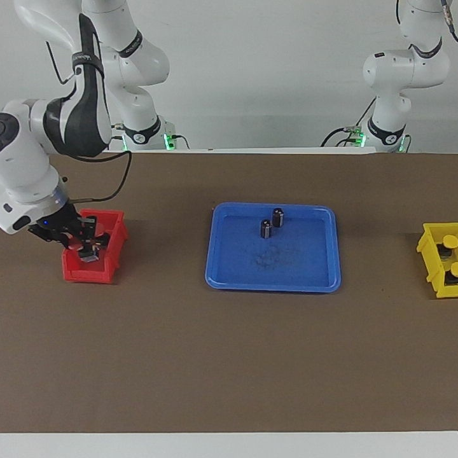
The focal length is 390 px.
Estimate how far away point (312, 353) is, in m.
0.880
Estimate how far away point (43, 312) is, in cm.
92.3
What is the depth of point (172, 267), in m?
0.997
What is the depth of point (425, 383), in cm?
84.3
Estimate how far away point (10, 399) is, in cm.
81.1
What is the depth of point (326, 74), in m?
1.727
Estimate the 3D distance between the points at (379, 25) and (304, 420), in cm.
146.9
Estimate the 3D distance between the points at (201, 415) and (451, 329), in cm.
59.7
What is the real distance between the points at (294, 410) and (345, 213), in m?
0.544
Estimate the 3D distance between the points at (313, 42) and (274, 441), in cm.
146.1
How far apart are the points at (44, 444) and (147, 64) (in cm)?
94.2
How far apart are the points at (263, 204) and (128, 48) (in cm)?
54.8
